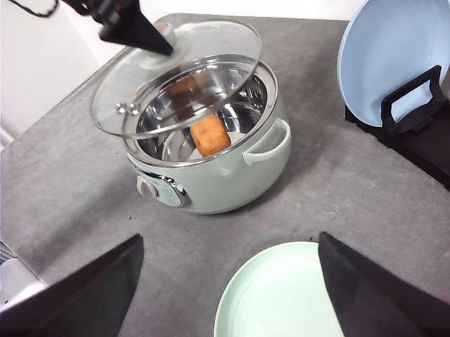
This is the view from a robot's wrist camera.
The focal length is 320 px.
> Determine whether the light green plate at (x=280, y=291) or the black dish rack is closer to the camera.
The light green plate.
